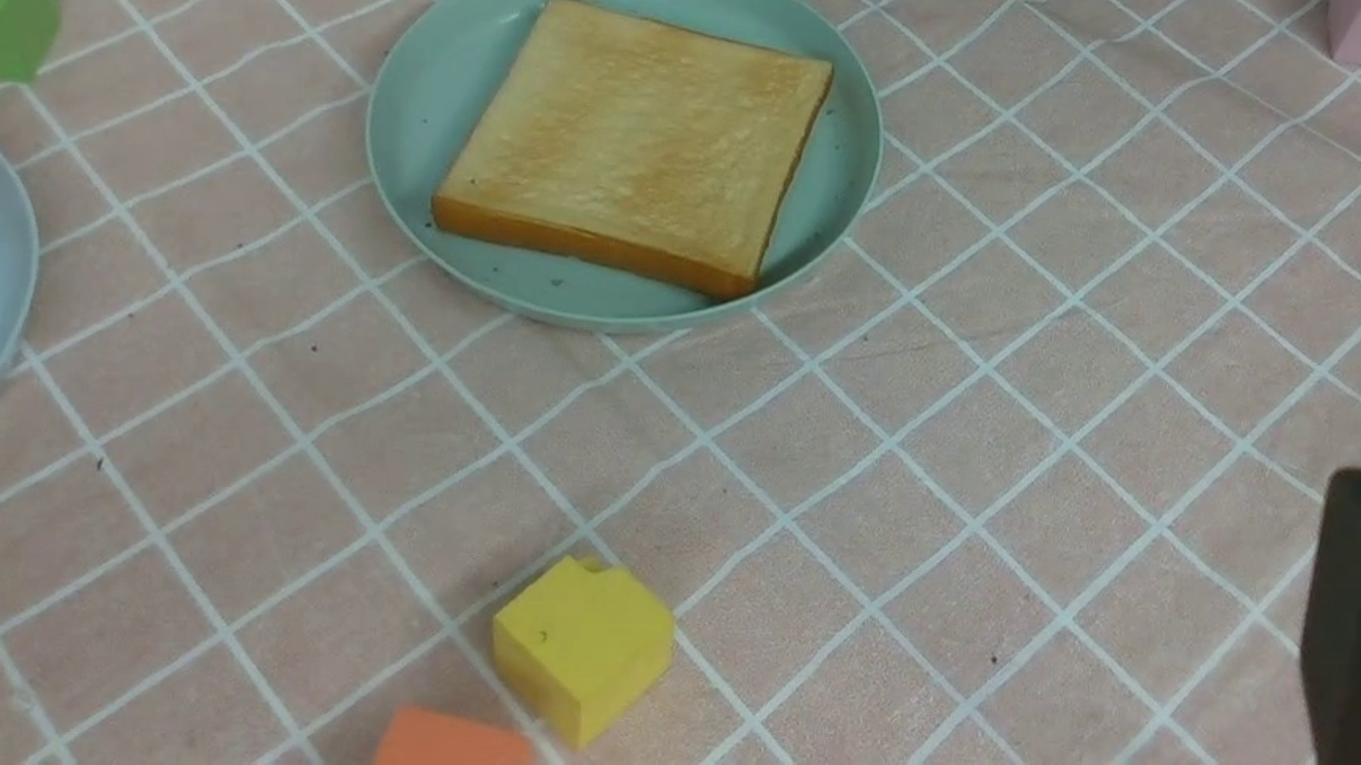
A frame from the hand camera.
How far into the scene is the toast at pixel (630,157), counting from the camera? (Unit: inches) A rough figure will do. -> 21 in.
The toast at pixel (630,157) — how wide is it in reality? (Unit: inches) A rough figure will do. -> 5 in.
